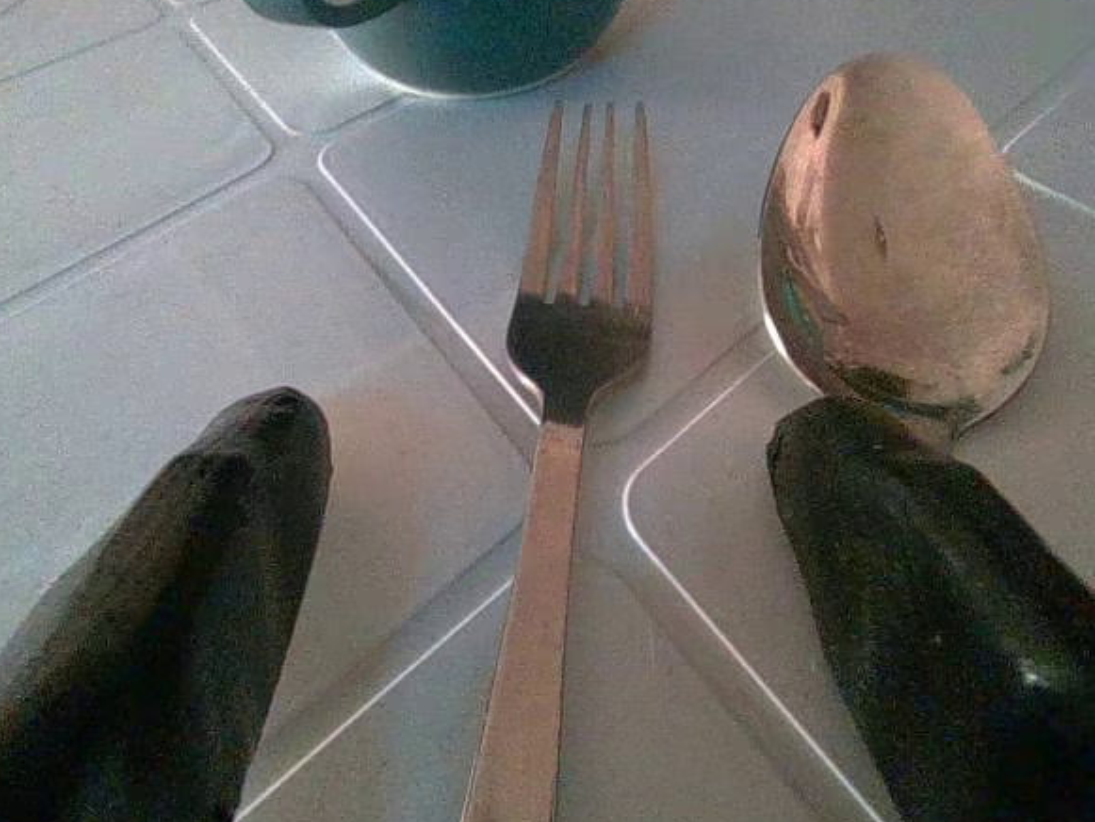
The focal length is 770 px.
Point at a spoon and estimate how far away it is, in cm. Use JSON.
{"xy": [903, 255], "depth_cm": 11.1}
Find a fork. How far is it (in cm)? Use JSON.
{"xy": [564, 413], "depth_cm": 11.4}
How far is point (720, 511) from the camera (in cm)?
10.4
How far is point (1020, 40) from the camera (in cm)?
16.1
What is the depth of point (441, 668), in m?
0.093
